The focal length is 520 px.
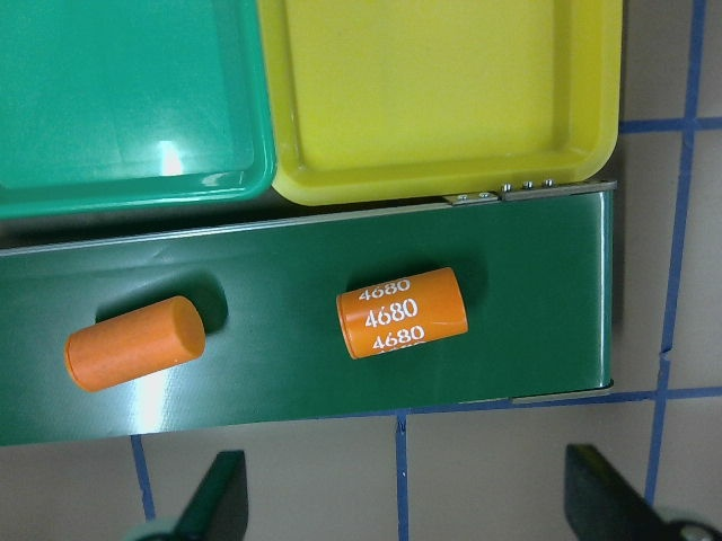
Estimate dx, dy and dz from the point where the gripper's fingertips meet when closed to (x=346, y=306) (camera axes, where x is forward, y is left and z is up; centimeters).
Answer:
(19.6, 2.5, 3.3)

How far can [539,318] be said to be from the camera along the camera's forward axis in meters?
0.39

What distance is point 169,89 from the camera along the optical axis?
39.7 centimetres

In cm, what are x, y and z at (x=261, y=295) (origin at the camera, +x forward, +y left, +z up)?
(37.7, 7.7, -2.1)

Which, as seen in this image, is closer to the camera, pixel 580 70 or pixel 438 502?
pixel 580 70

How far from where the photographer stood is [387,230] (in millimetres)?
367

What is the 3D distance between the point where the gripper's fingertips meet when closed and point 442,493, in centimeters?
37.8

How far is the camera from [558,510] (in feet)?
1.66

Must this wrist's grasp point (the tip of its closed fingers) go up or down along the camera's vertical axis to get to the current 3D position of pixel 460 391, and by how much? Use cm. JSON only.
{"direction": "down", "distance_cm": 3.5}

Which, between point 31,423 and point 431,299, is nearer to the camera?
point 431,299

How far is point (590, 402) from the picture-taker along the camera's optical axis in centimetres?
47.6

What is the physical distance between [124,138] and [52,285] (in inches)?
4.90

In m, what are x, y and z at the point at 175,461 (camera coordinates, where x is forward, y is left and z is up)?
(0.485, 0.179, -0.181)

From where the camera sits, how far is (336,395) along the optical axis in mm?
398

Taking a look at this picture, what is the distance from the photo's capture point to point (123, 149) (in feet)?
1.34

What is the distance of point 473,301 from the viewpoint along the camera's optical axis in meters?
0.38

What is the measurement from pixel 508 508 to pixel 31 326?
0.45 meters

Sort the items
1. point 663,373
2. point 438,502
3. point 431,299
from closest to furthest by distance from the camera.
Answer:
1. point 431,299
2. point 663,373
3. point 438,502

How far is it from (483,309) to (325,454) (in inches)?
8.49

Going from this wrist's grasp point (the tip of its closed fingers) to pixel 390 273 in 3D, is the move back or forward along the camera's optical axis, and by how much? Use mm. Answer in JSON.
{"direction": "forward", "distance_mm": 216}

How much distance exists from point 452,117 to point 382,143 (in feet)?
0.19

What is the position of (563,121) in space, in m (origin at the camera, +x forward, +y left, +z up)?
(0.408, -0.153, 0.114)

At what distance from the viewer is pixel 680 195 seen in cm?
42.7

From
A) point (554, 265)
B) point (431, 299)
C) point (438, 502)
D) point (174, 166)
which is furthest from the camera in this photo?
point (438, 502)

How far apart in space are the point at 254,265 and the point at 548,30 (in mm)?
281

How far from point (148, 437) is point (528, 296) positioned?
0.36m

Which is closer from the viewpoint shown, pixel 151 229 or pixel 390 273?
pixel 390 273
